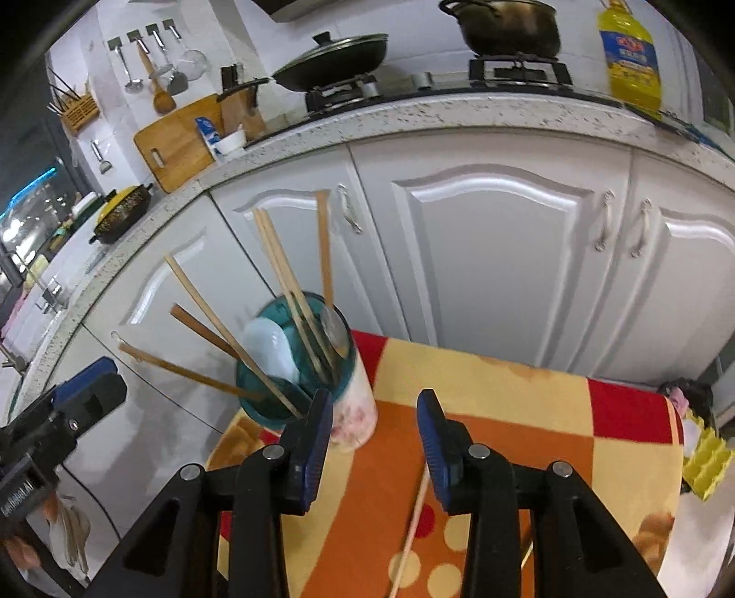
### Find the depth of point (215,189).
23.0 in

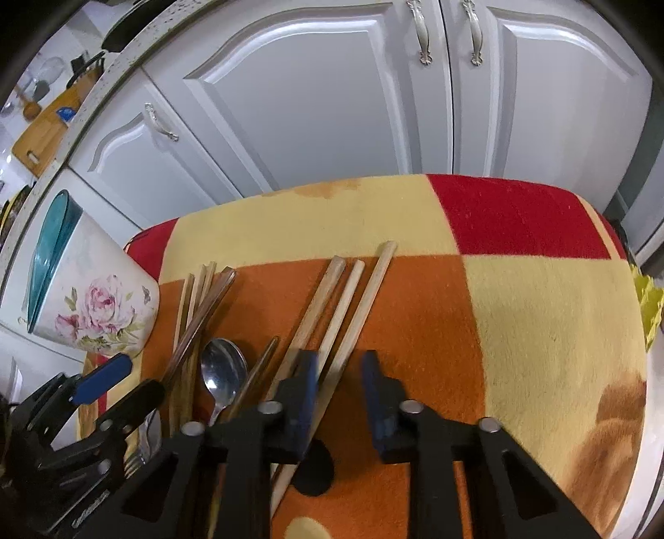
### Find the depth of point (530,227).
4.9 in

